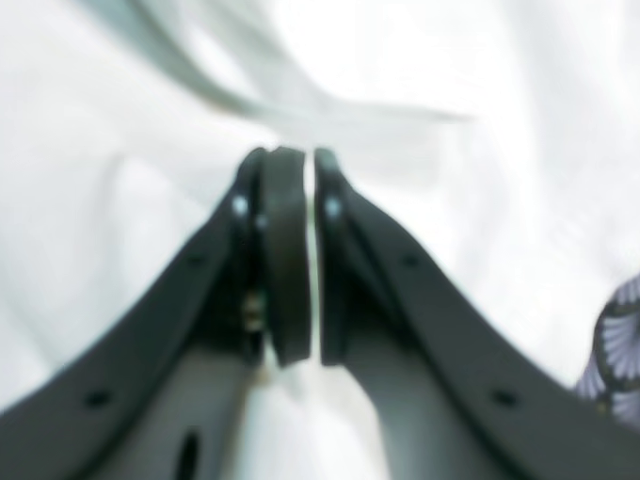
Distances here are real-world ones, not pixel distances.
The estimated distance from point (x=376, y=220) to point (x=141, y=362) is 4.8 centimetres.
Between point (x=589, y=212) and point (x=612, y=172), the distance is 1.6 centimetres.
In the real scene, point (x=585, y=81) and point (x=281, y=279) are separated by 13.0 centimetres, point to point.
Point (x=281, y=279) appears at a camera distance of 9.5 centimetres.
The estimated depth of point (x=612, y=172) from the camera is 17.5 centimetres.
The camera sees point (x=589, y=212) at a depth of 17.4 centimetres.
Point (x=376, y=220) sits 9.5 centimetres from the camera.
